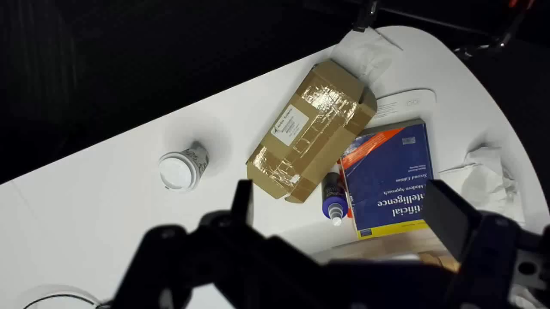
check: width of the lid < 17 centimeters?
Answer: Yep
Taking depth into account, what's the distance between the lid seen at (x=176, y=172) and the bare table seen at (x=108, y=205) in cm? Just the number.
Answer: 32.2
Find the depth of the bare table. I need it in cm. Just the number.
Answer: 84.0
